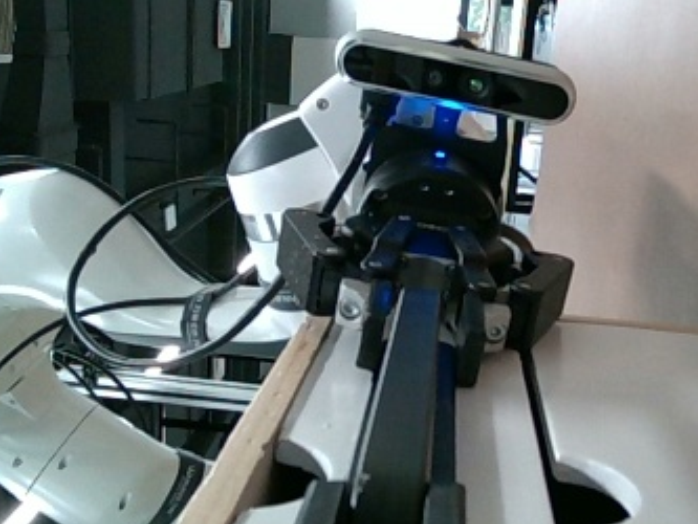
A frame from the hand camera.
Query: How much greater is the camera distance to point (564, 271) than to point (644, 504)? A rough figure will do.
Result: ~143 millimetres.
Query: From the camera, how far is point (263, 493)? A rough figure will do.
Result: ~229 millimetres.
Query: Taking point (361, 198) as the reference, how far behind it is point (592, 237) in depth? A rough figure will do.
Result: ~442 millimetres.
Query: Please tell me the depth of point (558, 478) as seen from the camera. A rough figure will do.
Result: ~246 millimetres.
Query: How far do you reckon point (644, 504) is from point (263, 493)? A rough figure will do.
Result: ~106 millimetres.
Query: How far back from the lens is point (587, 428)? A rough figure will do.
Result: ~263 millimetres.
